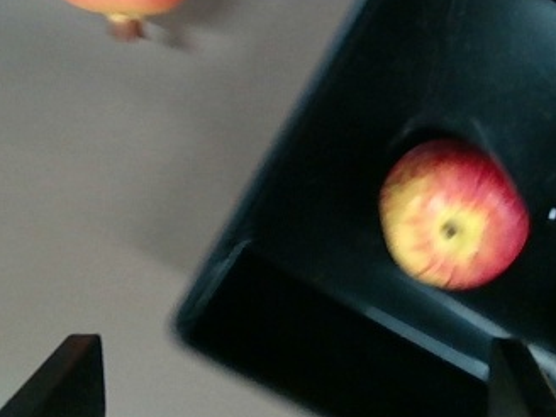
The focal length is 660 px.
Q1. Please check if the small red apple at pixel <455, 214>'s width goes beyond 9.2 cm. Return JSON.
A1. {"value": false}

